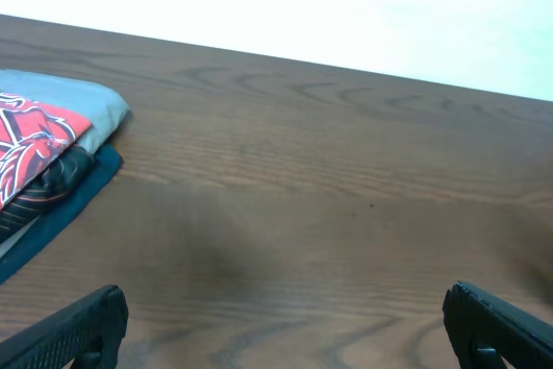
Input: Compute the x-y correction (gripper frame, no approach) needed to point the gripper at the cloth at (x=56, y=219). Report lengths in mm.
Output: Move 250 mm left and 125 mm down.
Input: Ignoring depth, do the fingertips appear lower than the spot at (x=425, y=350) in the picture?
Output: No.
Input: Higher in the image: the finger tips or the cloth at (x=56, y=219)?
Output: The cloth at (x=56, y=219) is higher in the image.
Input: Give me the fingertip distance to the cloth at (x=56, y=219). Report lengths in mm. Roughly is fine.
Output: Distance is 367 mm.
